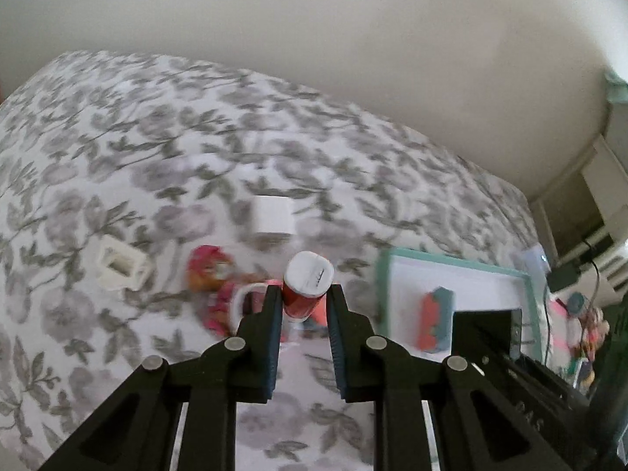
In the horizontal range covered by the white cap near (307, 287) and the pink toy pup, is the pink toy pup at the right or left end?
left
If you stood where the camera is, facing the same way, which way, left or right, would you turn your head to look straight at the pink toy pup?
left
